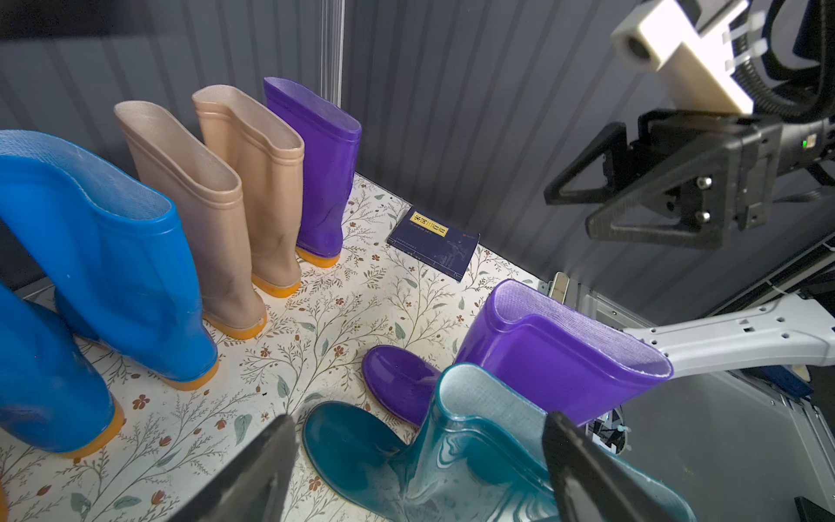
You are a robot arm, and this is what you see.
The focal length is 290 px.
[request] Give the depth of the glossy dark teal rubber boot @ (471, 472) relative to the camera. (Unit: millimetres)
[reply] I'd estimate 198 mm.
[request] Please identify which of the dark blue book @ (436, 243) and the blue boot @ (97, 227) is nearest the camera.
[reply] The blue boot, by the look of it.
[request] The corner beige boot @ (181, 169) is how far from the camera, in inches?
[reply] The depth is 10.2 in.
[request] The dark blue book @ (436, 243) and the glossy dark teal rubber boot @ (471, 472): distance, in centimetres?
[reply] I get 50.2 cm.
